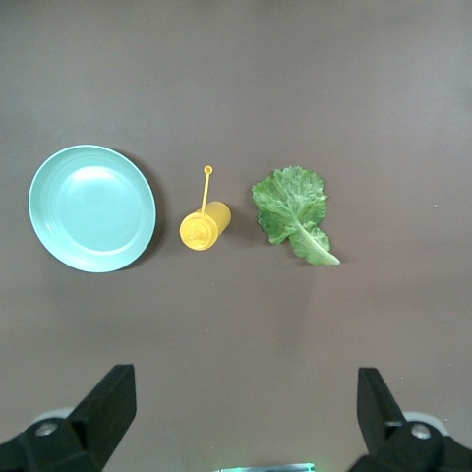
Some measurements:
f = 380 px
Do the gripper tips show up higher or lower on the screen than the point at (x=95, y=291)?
The gripper tips are lower in the picture.
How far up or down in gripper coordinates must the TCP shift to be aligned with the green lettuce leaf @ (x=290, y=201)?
Move 6.6 centimetres up.
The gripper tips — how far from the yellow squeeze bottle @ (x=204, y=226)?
About 31.8 centimetres straight-line.
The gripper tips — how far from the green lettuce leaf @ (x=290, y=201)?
About 44.3 centimetres straight-line.
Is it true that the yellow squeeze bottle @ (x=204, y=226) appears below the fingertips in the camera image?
No.
